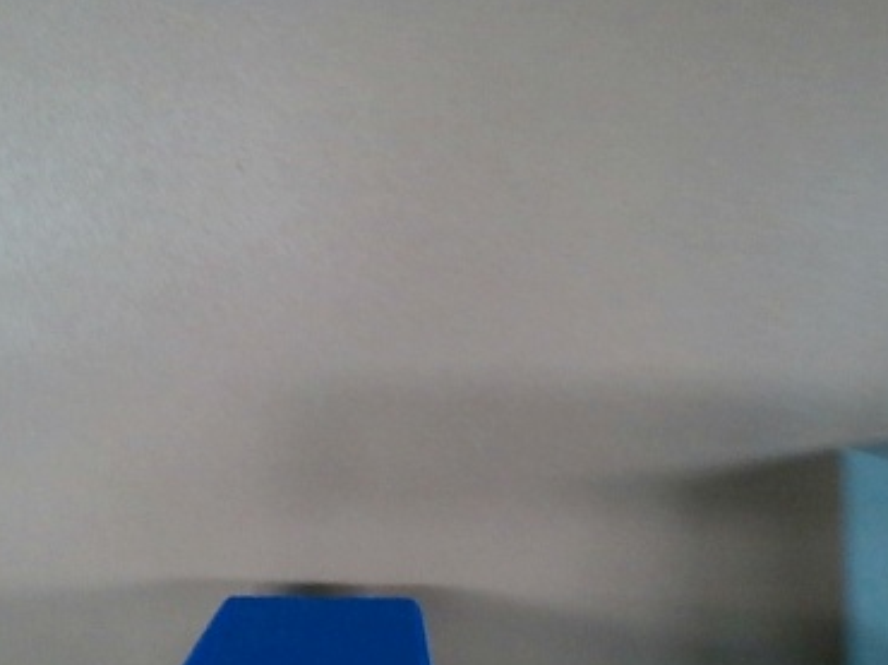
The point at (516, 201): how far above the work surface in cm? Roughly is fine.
0
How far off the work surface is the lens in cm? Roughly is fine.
23
